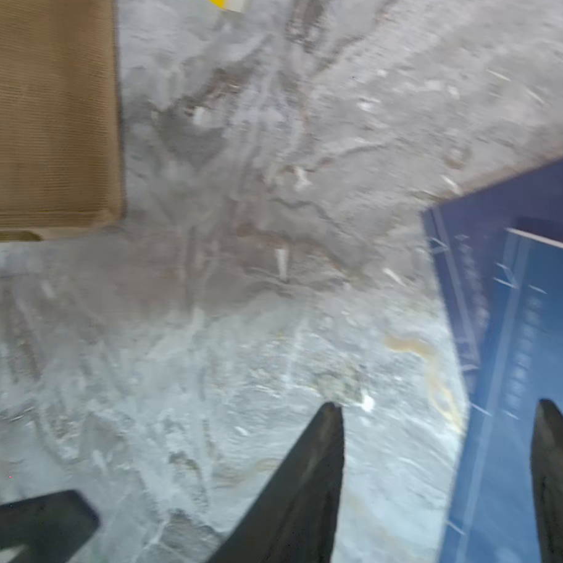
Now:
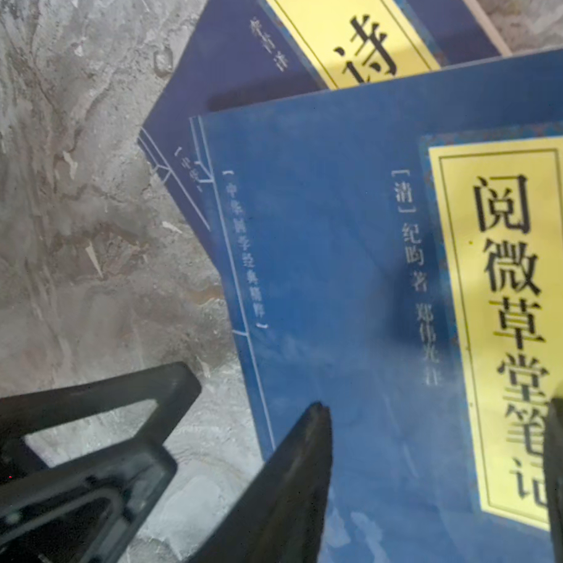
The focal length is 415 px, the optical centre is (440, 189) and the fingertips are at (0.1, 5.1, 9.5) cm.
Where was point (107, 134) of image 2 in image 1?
[359, 177]
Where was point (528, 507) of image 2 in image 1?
out of view
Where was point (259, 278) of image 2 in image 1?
[527, 378]
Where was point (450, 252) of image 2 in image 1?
out of view
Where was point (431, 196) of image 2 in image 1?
out of view
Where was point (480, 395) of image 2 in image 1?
out of view
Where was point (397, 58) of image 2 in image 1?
out of view
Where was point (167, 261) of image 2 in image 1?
[372, 300]
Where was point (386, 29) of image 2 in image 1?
out of view
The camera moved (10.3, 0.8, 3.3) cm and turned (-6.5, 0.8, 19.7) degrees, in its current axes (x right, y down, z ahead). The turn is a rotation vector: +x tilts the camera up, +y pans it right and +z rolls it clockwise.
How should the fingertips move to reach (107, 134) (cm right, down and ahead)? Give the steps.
Same point in image 1: (359, 177)
Lens distortion: small
Corrected for the turn = (359, 177) rotated by (6.5, -0.8, -19.7) degrees = (345, 160)
Disparity in x = 345 − 107 = 238 px
Pixels from centre = 345 − 440 = -95 px
Depth = (focal length × move right − pixels from centre × move ahead) / disparity = (415 × 10.3 − (-95) × 3.3) / 238 = (4274.5 − (-313.5)) / 238 = 4588 / 238 = 19.3 cm
Right of the camera = (x − centre x) × depth / focal length = (107 − 440) × 19.3 / 415 = -15.5 cm
Down from the camera = (y − centre y) × depth / focal length = (134 − 189) × 19.3 / 415 = -2.6 cm
Offset = (right, down, depth) − fingertips = (-15.5, -2.6, 19.3) − (0.1, 5.1, 9.5) = (-15.6, -7.7, 9.8) cm
If I closed now, would that point be between the fingertips? no
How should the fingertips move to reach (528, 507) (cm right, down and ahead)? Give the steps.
Same point in image 1: out of view, so can't triangulate
Depth ≈ 10.3 cm
Right of the camera ≈ 2.2 cm
Down from the camera ≈ 7.4 cm
Offset = (right, down, depth) − fingertips = (2.2, 7.4, 10.3) − (0.1, 5.1, 9.5) = (2.1, 2.3, 0.8) cm
If I closed now, would that point be between the fingertips? no
